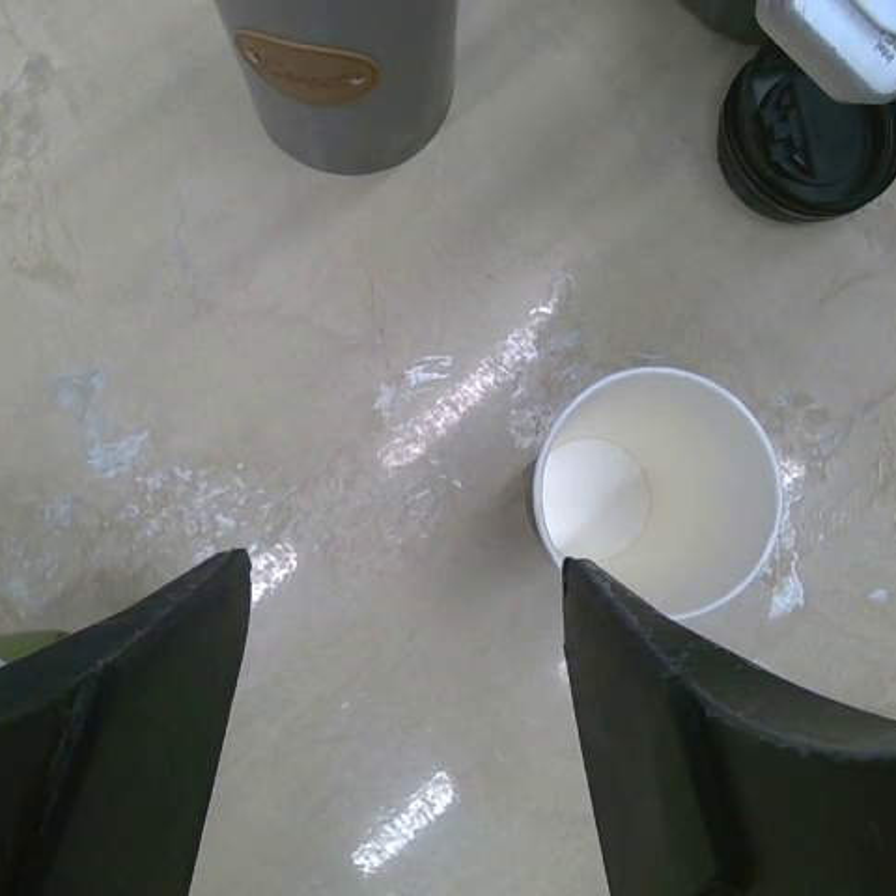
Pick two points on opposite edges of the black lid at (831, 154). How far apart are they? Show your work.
Actual size ≈ 9.1 cm
Edge pixels: (722, 111), (892, 179)
Size in the image = sqrt((892 - 722)^2 + (179 - 111)^2) = 183 px
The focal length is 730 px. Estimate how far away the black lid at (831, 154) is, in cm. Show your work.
Distance = focal length * actual size / size in the image = 730 * 9.1 / 183 = 36.3 cm
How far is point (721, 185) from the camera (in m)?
0.38
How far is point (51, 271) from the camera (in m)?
0.36
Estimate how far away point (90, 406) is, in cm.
35.8
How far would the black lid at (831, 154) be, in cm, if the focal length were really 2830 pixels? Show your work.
Distance = focal length * actual size / size in the image = 2830 * 9.1 / 183 = 140.7 cm
